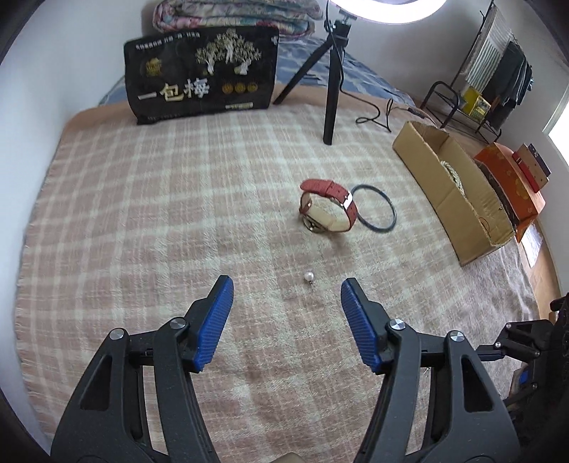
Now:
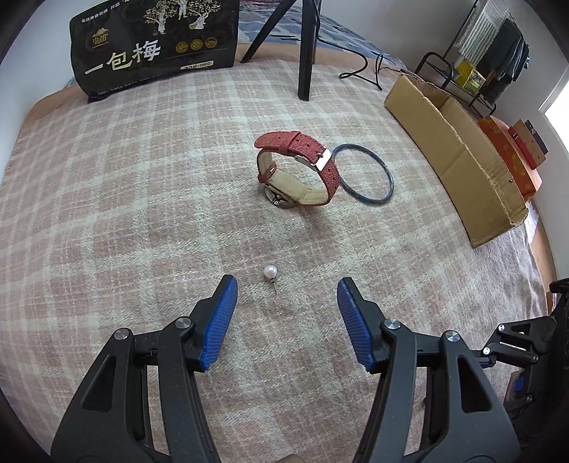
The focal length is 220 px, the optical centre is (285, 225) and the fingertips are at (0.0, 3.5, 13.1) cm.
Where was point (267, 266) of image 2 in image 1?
[307, 273]
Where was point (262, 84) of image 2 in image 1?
[294, 129]
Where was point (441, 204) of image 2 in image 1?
[435, 231]
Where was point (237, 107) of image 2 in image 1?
[277, 149]
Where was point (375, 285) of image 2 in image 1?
[380, 289]
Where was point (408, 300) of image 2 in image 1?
[404, 301]
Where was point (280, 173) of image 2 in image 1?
[314, 207]
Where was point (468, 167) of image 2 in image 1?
[457, 201]
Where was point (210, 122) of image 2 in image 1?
[258, 162]
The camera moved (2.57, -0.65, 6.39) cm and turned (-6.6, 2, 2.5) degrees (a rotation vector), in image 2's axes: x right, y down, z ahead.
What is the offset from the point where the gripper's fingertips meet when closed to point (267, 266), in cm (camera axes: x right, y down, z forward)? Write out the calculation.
In image 1: (307, 273)
Lens distortion: small
With the camera's turn undone = (307, 273) rotated by (6.6, -2, -2.5) degrees = (300, 246)
Shift in x = 300 − 267 = 33 px
Pixels from centre = 300 − 285 = 15 px
Depth = (focal length × move right − pixels from centre × move ahead) ÷ shift = (220 × 2.57 − 15 × 6.39) ÷ 33 = (565.4 − 95.85) ÷ 33 = 469.55 ÷ 33 = 14.2 cm
Right of the camera = (x − centre x) × depth ÷ focal length = (267 − 285) × 14.2 ÷ 220 = -1.2 cm
Down from the camera = (y − centre y) × depth ÷ focal length = (266 − 225) × 14.2 ÷ 220 = 2.6 cm
Offset = (right, down, depth) − fingertips = (-1.2, 2.6, 14.2) − (0.0, 3.5, 13.1) = (-1.2, -0.9, 1.1) cm
Between the fingers? maybe
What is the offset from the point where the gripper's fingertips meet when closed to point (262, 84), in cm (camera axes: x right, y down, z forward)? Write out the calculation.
In image 1: (294, 129)
Lens distortion: too large to triangulate
Depth by eye ≈ 23.8 cm
Right of the camera ≈ -2.9 cm
Down from the camera ≈ -17.8 cm
Offset = (right, down, depth) − fingertips = (-2.9, -17.8, 23.8) − (0.0, 3.5, 13.1) = (-2.9, -21.3, 10.7) cm
Between the fingers? no
